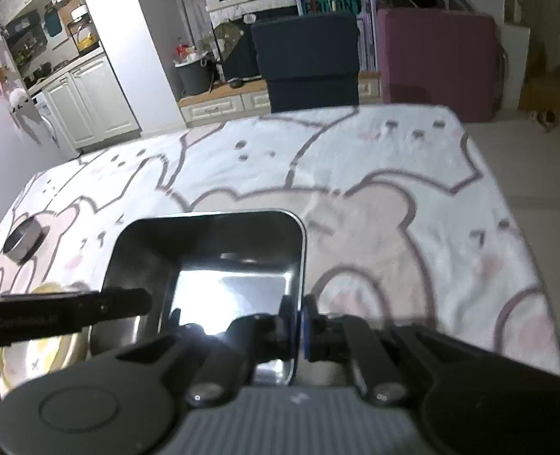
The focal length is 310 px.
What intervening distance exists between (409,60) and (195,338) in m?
1.871

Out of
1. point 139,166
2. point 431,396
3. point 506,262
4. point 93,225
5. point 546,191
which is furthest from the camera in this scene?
point 546,191

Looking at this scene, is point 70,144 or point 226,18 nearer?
point 226,18

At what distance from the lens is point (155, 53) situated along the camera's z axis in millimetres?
1845

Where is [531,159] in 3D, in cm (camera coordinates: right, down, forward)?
(152.9, -42.9, 140.1)

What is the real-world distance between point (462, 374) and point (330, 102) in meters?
1.241

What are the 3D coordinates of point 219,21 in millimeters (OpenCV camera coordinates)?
(-430, -1403, 1753)

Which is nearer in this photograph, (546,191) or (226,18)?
(546,191)

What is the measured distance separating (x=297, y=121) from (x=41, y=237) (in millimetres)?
609

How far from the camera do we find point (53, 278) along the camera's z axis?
0.441 metres

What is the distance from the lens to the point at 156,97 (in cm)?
214.0

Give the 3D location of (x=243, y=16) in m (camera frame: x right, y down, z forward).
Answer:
(-0.261, -1.402, 1.704)

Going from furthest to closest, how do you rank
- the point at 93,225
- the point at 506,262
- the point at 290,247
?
the point at 93,225 → the point at 506,262 → the point at 290,247

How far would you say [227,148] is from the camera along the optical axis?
56.2 centimetres

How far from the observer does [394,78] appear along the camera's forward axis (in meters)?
1.567

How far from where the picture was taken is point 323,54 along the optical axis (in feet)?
3.303

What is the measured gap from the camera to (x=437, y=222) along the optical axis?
351mm

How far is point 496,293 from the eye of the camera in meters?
0.268

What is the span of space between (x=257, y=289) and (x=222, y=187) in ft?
1.039

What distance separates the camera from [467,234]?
328 mm

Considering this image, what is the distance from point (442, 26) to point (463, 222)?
1.642 meters

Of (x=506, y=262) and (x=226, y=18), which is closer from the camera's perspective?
(x=506, y=262)

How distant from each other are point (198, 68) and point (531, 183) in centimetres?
231.0
